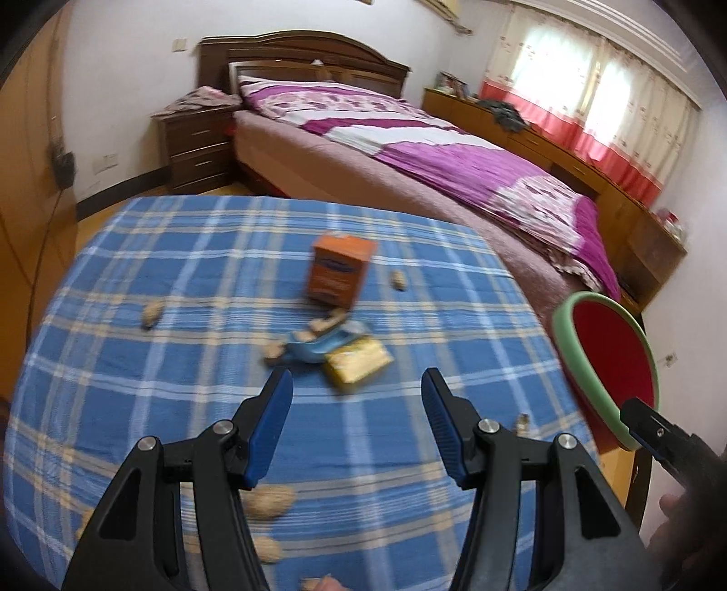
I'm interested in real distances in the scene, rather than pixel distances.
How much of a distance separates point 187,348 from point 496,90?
3647 mm

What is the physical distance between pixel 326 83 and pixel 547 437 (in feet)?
7.453

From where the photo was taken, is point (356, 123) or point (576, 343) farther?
point (356, 123)

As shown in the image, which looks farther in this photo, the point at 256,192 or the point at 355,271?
the point at 256,192

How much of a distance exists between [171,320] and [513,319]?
1.131ft

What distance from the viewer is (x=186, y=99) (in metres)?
1.043

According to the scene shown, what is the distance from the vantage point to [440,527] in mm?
130

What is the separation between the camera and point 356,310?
0.247 meters

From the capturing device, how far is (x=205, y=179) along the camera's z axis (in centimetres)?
133.5

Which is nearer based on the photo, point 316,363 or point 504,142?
point 316,363

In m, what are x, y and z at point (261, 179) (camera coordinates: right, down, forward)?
(-0.510, -0.623, 1.277)

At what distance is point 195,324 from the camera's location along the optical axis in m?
0.198

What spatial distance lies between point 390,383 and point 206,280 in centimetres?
18.6

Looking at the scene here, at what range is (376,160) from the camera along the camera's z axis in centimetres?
87.3

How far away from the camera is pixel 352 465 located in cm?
15.4

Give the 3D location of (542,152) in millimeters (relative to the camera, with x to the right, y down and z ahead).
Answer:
(1856, -1506, 2107)

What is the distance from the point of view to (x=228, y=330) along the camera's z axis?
7.95 inches

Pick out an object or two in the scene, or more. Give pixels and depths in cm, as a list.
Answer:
- blue plaid bench (182, 291): 21.6 cm
- upright orange carton (341, 273): 21.7 cm
- blue wrapper (318, 348): 19.9 cm
- yellow packet (359, 361): 19.2 cm
